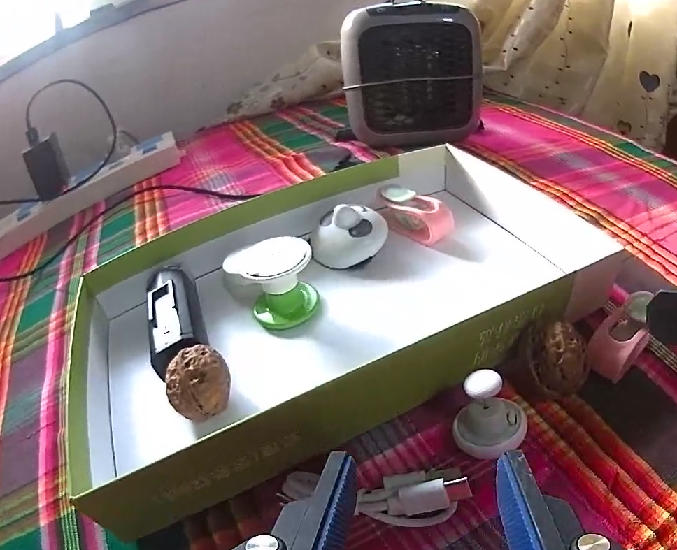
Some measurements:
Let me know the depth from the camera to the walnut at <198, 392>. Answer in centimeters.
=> 15.3
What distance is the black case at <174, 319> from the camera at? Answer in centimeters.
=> 18.7
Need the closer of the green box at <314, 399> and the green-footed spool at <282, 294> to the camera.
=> green box
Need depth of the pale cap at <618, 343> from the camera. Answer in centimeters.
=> 14.1
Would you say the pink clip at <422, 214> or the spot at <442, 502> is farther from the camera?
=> pink clip at <422, 214>
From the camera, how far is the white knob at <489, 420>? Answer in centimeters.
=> 12.7
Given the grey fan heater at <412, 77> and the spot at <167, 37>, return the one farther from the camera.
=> spot at <167, 37>
